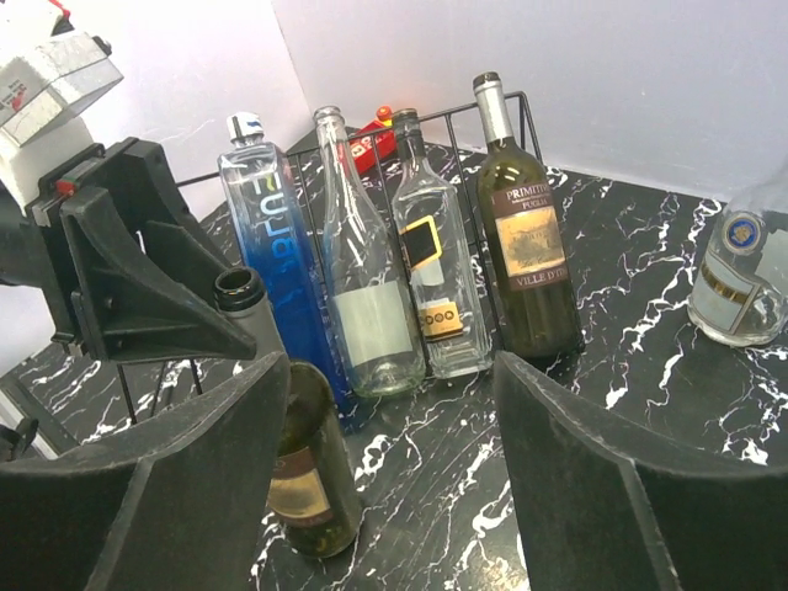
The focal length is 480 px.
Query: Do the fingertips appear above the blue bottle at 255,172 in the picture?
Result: No.
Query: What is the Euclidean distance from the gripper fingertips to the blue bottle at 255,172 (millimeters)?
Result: 378 mm away.
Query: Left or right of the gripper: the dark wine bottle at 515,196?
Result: I'd say right.
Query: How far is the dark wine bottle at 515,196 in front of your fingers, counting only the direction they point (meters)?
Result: Estimated 0.301 m.
